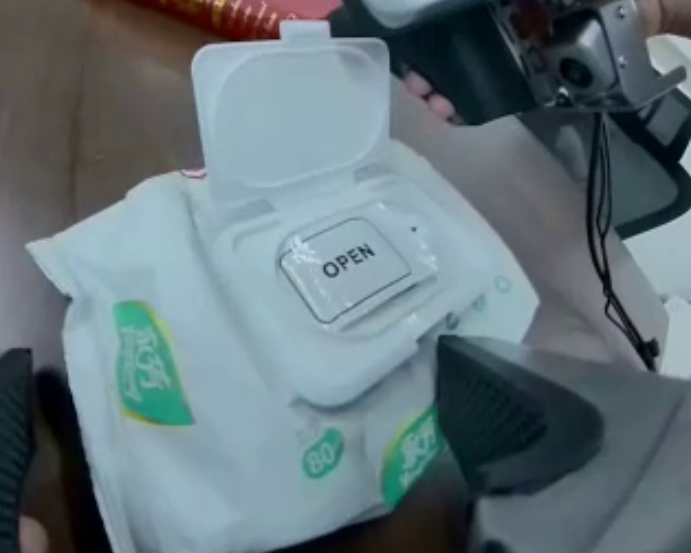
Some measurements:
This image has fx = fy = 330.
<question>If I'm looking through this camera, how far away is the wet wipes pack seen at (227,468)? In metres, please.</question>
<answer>0.073</answer>
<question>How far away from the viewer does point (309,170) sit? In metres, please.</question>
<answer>0.132</answer>
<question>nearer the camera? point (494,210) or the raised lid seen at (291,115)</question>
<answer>raised lid seen at (291,115)</answer>
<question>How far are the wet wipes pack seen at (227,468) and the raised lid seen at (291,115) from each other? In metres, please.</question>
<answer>0.116</answer>
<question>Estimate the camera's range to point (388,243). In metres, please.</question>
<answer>0.128</answer>
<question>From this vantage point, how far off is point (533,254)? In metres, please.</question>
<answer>0.272</answer>
